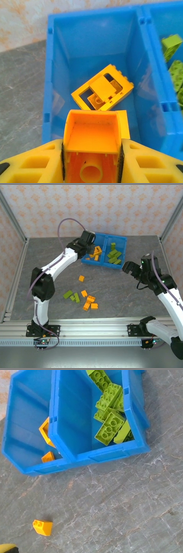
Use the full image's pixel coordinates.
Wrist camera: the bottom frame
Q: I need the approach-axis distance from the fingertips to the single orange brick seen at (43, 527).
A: approx. 10.3 in
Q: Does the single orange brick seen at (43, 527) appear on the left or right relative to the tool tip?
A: left
